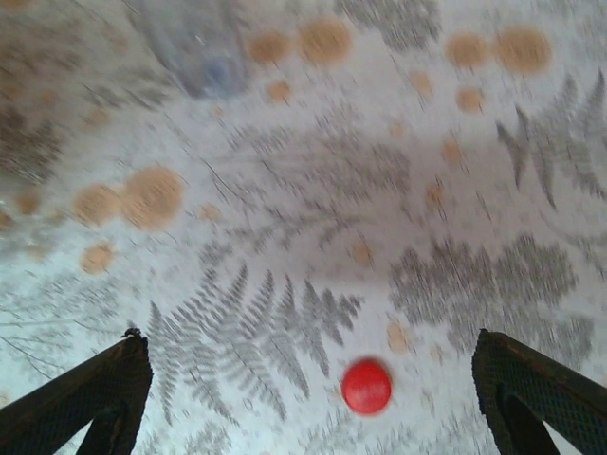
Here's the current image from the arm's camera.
Where in the image can you see a red cap?

(367, 387)

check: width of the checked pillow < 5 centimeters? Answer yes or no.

I don't see any checked pillow in this image.

